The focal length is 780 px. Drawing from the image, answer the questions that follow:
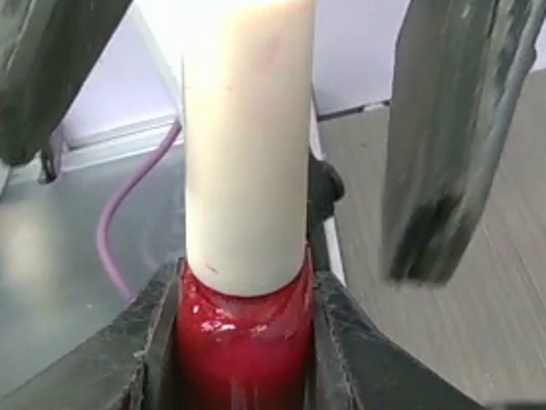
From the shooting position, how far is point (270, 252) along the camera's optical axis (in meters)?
0.10

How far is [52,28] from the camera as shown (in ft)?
0.28

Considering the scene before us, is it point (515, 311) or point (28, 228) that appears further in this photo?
point (28, 228)

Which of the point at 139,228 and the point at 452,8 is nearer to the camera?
the point at 452,8

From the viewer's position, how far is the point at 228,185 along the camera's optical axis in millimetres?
94

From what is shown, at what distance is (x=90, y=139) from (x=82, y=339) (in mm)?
296

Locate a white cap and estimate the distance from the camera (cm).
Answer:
(248,113), 8.8 cm

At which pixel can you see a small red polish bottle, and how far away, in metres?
(244, 391), 0.109 metres

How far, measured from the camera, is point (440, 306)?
22.93 inches

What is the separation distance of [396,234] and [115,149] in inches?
31.09

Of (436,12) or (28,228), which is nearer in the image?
(436,12)

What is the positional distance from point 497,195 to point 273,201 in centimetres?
59.1

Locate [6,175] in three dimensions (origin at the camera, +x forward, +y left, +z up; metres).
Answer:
(0.858, 0.296, 0.033)

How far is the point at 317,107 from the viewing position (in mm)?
871

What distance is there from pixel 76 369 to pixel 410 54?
64 millimetres

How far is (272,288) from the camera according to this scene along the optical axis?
0.10 metres

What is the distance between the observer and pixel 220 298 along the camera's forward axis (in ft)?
0.35

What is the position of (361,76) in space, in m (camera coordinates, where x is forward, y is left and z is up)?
(0.852, -0.097, 0.142)

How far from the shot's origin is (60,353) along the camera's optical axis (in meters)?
0.64
